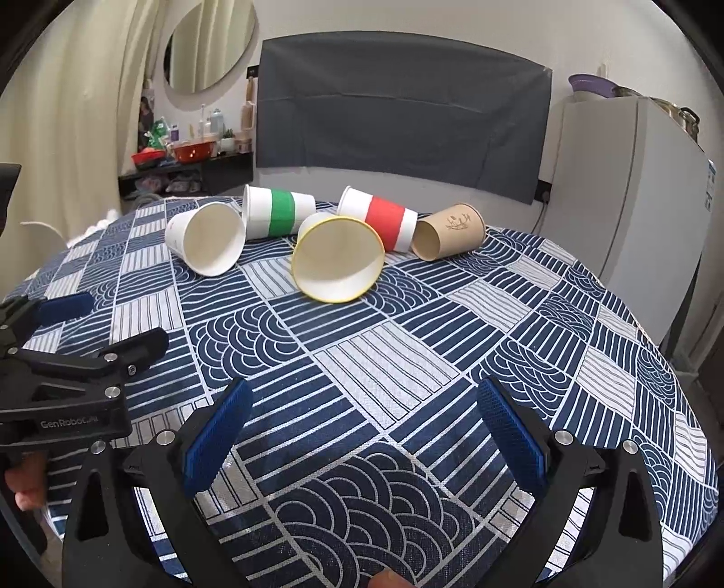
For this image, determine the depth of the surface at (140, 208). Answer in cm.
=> 48.4 centimeters
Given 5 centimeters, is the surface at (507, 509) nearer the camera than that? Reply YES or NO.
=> NO
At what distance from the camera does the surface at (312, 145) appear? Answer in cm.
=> 95.5 centimeters
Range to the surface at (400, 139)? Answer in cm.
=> 88.3 centimeters
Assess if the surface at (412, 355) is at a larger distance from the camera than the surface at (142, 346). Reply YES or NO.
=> YES
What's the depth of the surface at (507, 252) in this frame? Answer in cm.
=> 38.6 centimeters
